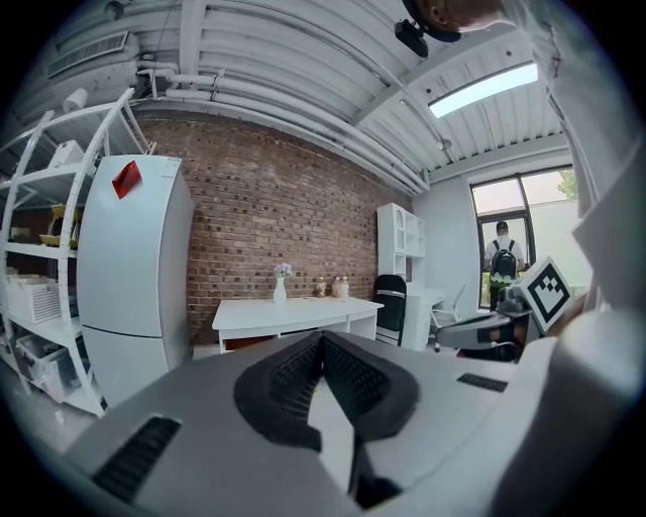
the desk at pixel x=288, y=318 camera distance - 83 cm
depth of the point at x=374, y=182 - 216 cm
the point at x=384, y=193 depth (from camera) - 226 cm
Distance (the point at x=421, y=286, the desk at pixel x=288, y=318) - 238 cm
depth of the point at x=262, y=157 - 129 cm
